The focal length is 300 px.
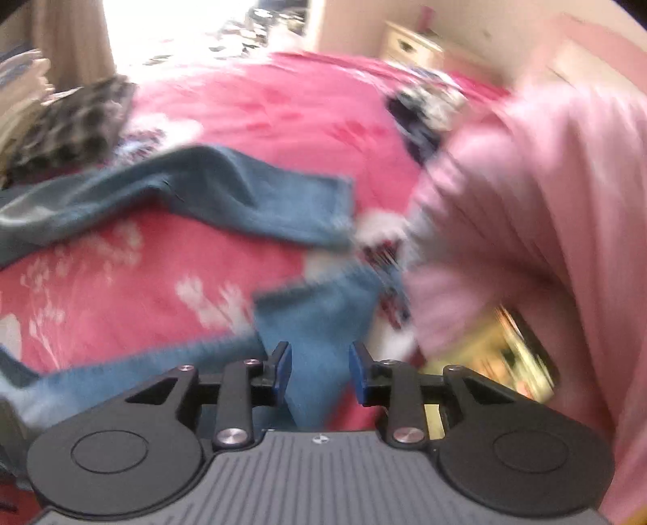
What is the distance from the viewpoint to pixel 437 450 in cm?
5.1

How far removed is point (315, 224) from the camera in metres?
0.340

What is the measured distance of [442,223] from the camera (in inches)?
9.29

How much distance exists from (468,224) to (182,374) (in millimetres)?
216

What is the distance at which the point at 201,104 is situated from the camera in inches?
19.50

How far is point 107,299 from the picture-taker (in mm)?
261

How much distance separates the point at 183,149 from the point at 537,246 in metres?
0.386

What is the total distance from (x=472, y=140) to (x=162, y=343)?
1.046 ft

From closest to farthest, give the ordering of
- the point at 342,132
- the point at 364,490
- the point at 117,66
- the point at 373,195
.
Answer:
the point at 364,490, the point at 373,195, the point at 342,132, the point at 117,66

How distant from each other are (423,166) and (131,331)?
0.475m

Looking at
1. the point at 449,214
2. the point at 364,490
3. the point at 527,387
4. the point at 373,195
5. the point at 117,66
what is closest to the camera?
the point at 364,490

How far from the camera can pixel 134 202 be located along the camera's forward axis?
0.979ft

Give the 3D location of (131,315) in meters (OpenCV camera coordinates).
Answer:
(-0.191, 0.039, 0.257)

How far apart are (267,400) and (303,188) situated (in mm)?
329

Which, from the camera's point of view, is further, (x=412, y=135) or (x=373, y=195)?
(x=412, y=135)

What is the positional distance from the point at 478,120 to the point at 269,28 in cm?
206.4

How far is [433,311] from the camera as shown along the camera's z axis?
0.252 metres

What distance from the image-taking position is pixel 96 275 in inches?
10.72

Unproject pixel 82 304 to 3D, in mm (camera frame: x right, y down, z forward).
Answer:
(-261, 31, 252)

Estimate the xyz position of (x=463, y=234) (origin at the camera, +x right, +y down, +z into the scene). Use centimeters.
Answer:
(11.2, -3.4, 22.2)

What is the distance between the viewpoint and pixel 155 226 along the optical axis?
1.044ft

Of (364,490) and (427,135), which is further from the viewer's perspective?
(427,135)

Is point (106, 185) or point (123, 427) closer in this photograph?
point (123, 427)
